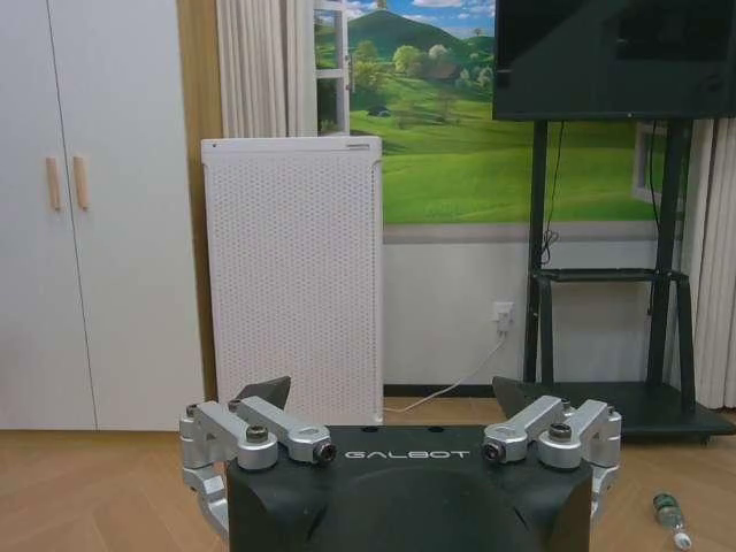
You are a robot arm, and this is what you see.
Is pixel 634,52 nearer the camera than pixel 622,527, or is it the reverse?
Answer: pixel 622,527
closest to cam between pixel 435,138 and pixel 220,185?
Answer: pixel 220,185
Can you tell how far pixel 344,191 is from the camera in meters? Just the number.
Answer: 1.38
From where the camera is, is pixel 386,23 the more distant one compared to pixel 145,47?
Answer: Yep.
